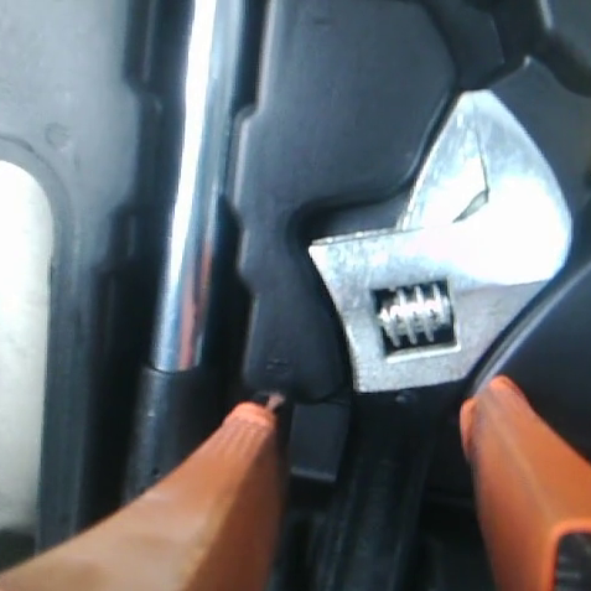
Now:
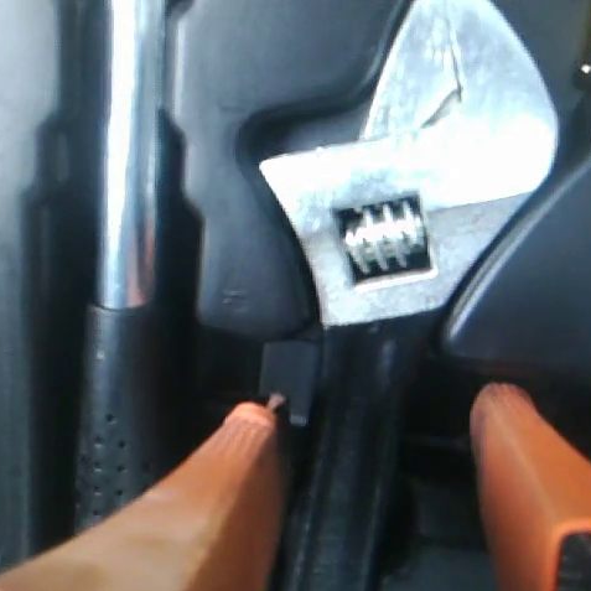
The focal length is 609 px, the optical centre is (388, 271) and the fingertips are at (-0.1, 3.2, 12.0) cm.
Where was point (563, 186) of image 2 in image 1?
[575, 277]
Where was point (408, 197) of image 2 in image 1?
[438, 281]
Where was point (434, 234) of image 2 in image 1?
[459, 314]
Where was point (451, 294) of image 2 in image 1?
[473, 367]
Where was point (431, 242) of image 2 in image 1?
[457, 320]
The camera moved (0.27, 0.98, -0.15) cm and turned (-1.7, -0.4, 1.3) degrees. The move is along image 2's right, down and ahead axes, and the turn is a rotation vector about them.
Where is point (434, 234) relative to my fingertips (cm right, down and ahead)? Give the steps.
In image 1: (459, 314)
Lens distortion: small
Corrected for the turn = (459, 314) rotated by (1.7, 0.4, -1.3) degrees = (464, 294)
Disparity in y = 294 − 234 = 60 px
Pixels from centre = 294 − 271 = 23 px
Depth = (focal length × move down − pixels from centre × move ahead) ÷ disparity = (609 × 0.98 − 23 × (-0.15)) ÷ 60 = (596.82 − (-3.45)) ÷ 60 = 600.27 ÷ 60 = 10.0 cm
Right of the camera = (x − centre x) × depth ÷ focal length = (434 − 388) × 10.0 ÷ 609 = 0.8 cm
Down from the camera = (y − centre y) × depth ÷ focal length = (234 − 271) × 10.0 ÷ 609 = -0.6 cm
From the fingertips = (right, down, depth) − fingertips = (0.8, -0.6, 10.0) − (-0.1, 3.2, 12.0) = (0.9, -3.8, -2.0) cm
Between the fingers? no
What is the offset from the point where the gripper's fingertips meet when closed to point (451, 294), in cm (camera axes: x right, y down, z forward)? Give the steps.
In image 1: (473, 367)
Lens distortion: small
Corrected for the turn = (473, 367) rotated by (1.7, 0.4, -1.3) degrees = (479, 347)
Disparity in y = 347 − 294 = 53 px
Pixels from centre = 347 − 271 = 76 px
Depth = (focal length × move down − pixels from centre × move ahead) ÷ disparity = (609 × 0.98 − 76 × (-0.15)) ÷ 53 = (596.82 − (-11.4)) ÷ 53 = 608.22 ÷ 53 = 11.5 cm
Right of the camera = (x − centre x) × depth ÷ focal length = (451 − 388) × 11.5 ÷ 609 = 1.2 cm
Down from the camera = (y − centre y) × depth ÷ focal length = (294 − 271) × 11.5 ÷ 609 = 0.4 cm
From the fingertips = (right, down, depth) − fingertips = (1.2, 0.4, 11.5) − (-0.1, 3.2, 12.0) = (1.3, -2.8, -0.5) cm
Between the fingers? no
